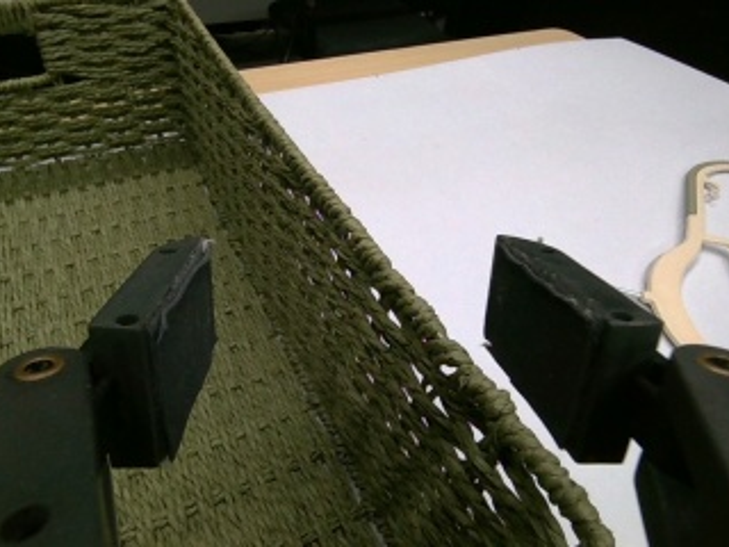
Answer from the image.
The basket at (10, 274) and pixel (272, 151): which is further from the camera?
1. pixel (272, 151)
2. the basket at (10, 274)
2

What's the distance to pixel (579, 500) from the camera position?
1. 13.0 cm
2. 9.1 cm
2

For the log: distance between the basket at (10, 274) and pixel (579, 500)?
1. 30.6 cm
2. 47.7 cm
1

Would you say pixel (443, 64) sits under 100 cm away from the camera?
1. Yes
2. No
1

